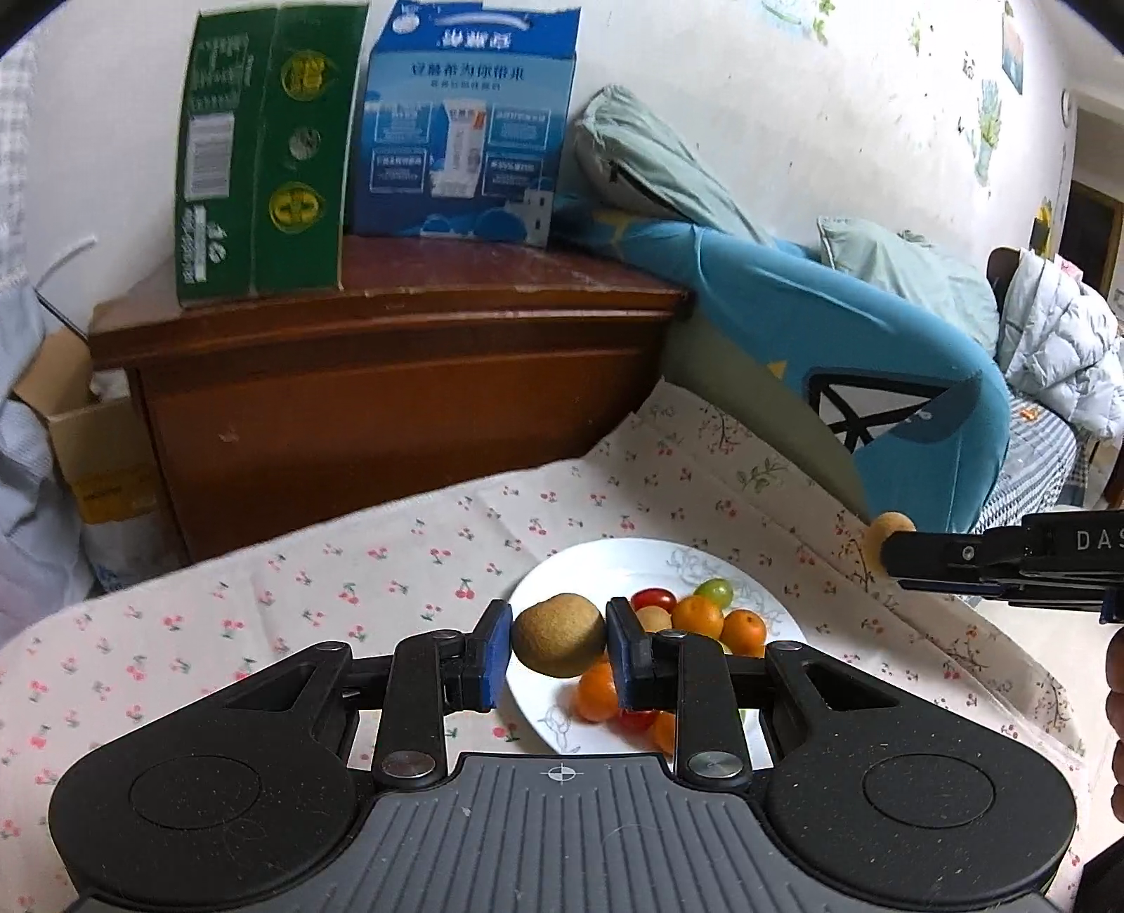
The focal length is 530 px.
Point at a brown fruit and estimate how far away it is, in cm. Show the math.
Location: (560, 635)
Endpoints: (544, 601), (576, 675)
Span in pixels = sqrt((576 - 544)**2 + (675 - 601)**2) = 81 px
Real span ~ 2.3 cm
Distance = focal length * real span / span in pixels = 530 * 2.3 / 81 = 15.0 cm
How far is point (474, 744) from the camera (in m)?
0.25
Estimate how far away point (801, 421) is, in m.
0.38
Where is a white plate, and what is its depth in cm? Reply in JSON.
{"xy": [606, 569], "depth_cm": 36.7}
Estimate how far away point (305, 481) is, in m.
0.38
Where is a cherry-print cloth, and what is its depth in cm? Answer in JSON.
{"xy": [372, 578], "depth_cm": 33.0}
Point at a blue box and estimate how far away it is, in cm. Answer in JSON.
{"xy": [466, 102], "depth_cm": 45.9}
